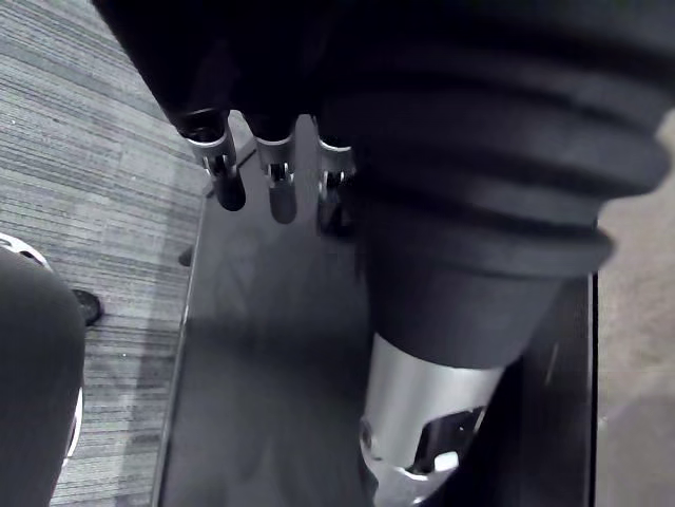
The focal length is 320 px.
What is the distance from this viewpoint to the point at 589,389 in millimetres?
81

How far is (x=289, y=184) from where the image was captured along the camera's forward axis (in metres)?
0.163

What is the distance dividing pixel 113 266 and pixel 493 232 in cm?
64.7

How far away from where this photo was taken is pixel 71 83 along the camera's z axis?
0.524 m

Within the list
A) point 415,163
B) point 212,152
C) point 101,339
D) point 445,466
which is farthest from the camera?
point 101,339

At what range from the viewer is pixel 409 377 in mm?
72

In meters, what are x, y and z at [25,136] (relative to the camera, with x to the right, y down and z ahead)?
(-0.498, -0.195, 0.489)

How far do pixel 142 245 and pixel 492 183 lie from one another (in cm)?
64.5

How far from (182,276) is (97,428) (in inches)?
10.87

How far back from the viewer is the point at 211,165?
0.483 feet

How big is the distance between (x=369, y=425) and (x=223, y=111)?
9.7cm

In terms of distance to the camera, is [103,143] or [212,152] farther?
[103,143]

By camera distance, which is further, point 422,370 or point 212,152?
point 212,152

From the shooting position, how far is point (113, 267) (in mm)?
544

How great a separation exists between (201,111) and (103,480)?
2.265 ft

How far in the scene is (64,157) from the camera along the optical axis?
515 millimetres

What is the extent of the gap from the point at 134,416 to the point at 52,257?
0.294 meters

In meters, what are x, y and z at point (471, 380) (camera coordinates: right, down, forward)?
(0.027, 0.026, 0.070)

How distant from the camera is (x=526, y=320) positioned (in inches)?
2.47

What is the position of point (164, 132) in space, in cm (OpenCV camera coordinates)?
(-34.0, -24.2, 59.5)

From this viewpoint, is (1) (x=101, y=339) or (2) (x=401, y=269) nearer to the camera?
(2) (x=401, y=269)

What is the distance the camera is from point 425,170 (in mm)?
54

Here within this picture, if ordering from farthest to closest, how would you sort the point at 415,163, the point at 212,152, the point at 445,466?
the point at 212,152 → the point at 445,466 → the point at 415,163
